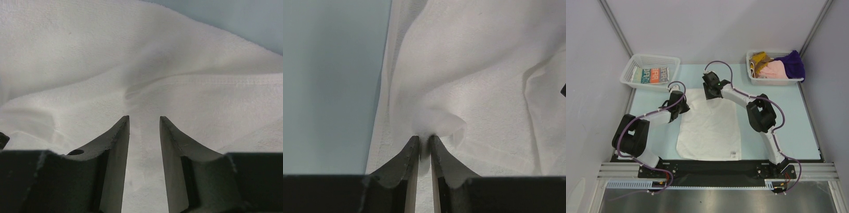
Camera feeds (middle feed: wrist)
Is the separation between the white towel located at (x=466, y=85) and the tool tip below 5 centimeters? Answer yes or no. No
